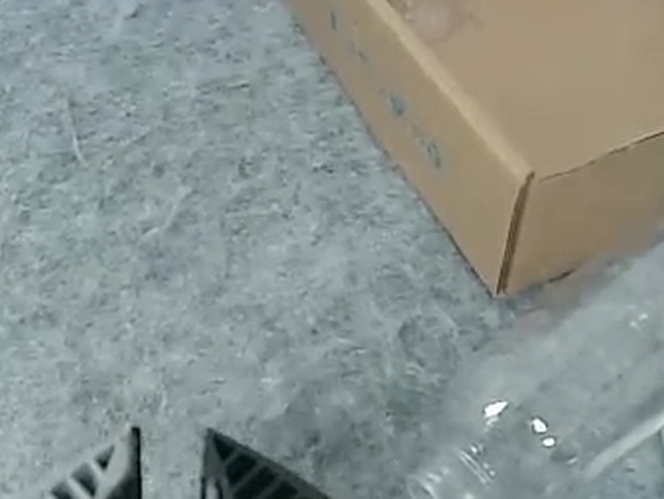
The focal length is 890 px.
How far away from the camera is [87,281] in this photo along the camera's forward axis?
24.2cm

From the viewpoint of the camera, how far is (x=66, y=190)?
0.26 meters

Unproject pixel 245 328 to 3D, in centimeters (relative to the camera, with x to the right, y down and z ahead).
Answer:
(-2.3, 2.1, 23.1)

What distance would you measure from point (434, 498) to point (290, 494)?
9.9 centimetres

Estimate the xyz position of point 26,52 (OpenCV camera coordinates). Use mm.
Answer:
(-102, -66, 294)

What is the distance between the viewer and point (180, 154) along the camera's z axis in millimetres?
265

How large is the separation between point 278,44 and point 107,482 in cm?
20.1

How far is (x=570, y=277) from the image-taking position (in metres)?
0.24

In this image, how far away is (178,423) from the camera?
0.22 metres

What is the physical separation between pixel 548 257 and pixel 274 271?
0.229ft

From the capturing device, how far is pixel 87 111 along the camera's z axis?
0.909 ft

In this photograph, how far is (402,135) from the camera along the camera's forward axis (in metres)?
0.25

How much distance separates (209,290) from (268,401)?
3.7cm

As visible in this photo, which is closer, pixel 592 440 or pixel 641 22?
pixel 592 440

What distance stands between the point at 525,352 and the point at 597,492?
37 millimetres

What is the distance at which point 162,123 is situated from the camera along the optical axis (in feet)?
0.89

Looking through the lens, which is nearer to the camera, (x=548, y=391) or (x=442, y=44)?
(x=548, y=391)

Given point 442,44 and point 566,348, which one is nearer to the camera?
point 566,348

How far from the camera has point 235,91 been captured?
278 mm

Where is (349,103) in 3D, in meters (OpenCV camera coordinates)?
(0.005, -0.044, 0.274)
